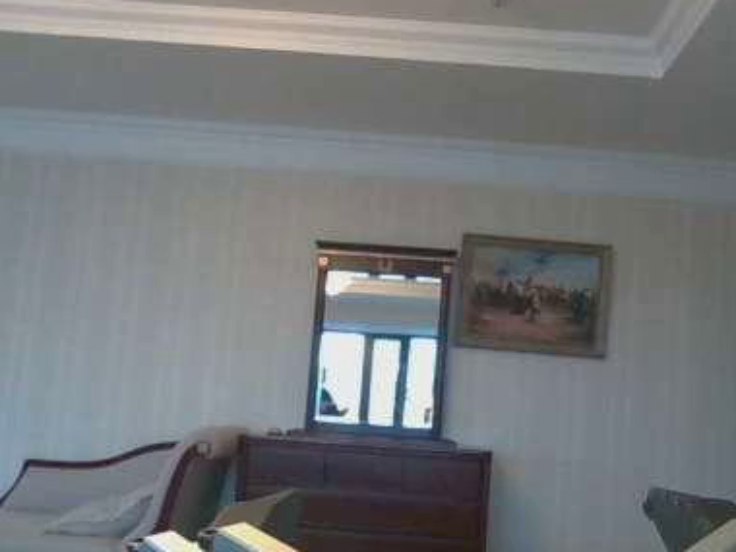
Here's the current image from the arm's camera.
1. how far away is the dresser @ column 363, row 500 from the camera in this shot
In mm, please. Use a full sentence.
The camera sees the dresser @ column 363, row 500 at a depth of 3373 mm.
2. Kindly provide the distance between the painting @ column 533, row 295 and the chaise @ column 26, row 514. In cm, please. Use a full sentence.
The distance separating the painting @ column 533, row 295 and the chaise @ column 26, row 514 is roughly 272 cm.
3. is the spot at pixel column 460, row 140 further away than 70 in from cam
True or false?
True.
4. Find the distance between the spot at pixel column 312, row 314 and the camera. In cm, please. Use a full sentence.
The spot at pixel column 312, row 314 is at a depth of 402 cm.
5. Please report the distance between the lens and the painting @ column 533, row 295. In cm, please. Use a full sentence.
The estimated depth of the painting @ column 533, row 295 from the camera is 396 cm.
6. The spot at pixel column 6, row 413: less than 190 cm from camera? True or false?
False.
